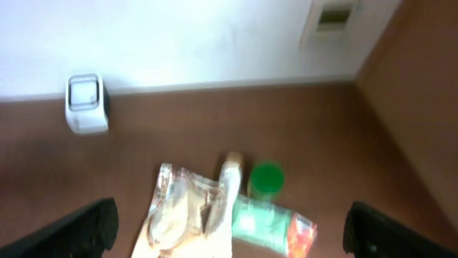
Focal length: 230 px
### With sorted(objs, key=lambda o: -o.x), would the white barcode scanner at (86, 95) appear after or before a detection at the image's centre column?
After.

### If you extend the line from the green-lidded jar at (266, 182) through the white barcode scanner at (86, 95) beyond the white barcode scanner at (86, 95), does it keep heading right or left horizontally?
Left.

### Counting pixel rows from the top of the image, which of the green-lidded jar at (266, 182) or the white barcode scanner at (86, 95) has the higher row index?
The green-lidded jar.

